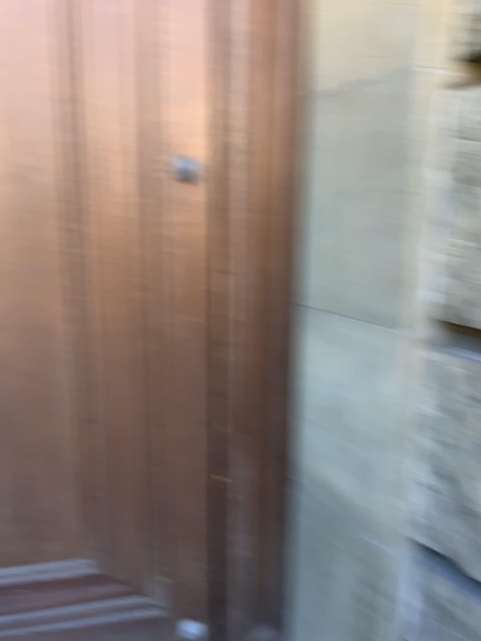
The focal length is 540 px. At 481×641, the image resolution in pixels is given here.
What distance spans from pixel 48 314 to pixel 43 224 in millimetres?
214

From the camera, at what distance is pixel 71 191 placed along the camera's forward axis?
1.25m

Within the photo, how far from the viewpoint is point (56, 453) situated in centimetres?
137

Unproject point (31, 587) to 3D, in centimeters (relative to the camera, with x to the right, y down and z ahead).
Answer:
(-54, 69, 142)

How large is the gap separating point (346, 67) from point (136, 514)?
4.01 ft

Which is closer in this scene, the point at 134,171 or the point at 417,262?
the point at 417,262

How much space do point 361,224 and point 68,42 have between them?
759 millimetres

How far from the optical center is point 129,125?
1.25 m

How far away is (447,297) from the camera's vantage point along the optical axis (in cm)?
109

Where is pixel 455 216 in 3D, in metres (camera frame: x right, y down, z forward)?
(0.42, -0.20, 1.05)

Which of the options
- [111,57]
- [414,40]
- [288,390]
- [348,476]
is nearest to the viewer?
[414,40]

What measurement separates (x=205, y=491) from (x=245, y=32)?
45.7 inches

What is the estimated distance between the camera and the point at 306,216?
138cm

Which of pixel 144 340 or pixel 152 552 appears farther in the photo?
pixel 152 552

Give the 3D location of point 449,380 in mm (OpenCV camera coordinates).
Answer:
(426, 122, 1106)

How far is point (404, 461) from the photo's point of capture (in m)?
1.20

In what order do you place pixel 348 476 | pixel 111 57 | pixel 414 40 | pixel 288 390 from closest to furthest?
pixel 414 40, pixel 111 57, pixel 348 476, pixel 288 390

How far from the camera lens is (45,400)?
1342 mm

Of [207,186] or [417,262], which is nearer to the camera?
[417,262]

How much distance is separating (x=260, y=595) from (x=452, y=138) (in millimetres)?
1301

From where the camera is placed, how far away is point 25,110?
3.95 feet

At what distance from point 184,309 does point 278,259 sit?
0.88 ft

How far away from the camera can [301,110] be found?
4.37 feet
